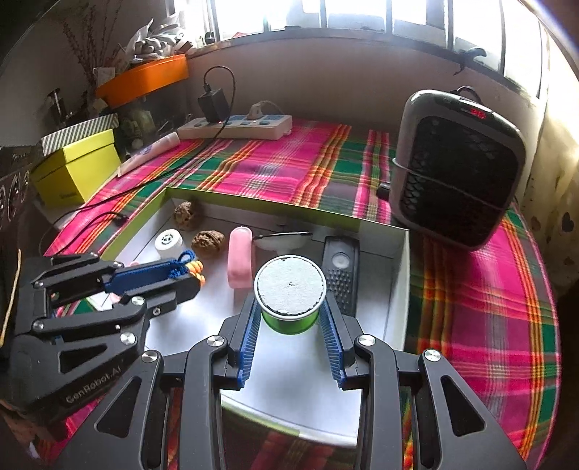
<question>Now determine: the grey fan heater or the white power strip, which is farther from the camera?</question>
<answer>Of the pair the grey fan heater and the white power strip, the one farther out is the white power strip.</answer>
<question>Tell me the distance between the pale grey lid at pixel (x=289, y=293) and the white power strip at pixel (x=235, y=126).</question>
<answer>In the real scene, the pale grey lid and the white power strip are separated by 369mm, point to point.</answer>
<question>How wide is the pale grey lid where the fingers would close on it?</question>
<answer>The estimated width of the pale grey lid is 32mm.</answer>
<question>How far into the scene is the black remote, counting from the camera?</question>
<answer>The distance between the camera and the black remote comes out to 142mm.</answer>
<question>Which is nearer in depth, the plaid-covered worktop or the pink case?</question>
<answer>Looking at the plaid-covered worktop and the pink case, what sits nearer the lens is the pink case.</answer>
